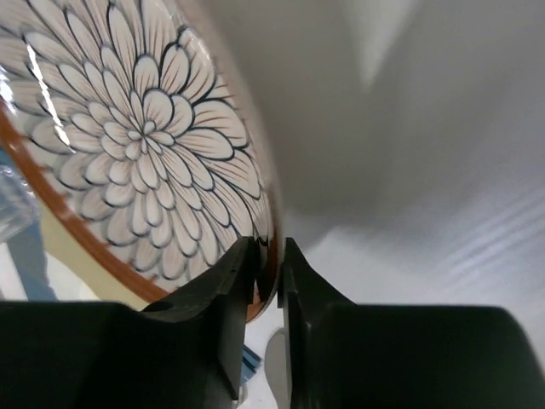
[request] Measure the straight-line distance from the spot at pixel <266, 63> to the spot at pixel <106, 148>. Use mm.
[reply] approximately 115 mm
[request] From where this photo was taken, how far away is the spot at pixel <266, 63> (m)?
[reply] approximately 0.124 m
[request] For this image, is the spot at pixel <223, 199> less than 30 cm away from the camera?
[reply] yes
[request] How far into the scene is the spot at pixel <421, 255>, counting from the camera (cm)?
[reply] approximately 13.2 cm
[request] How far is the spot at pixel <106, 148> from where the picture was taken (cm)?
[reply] approximately 18.8 cm
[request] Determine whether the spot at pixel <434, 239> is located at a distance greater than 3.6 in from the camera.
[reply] yes
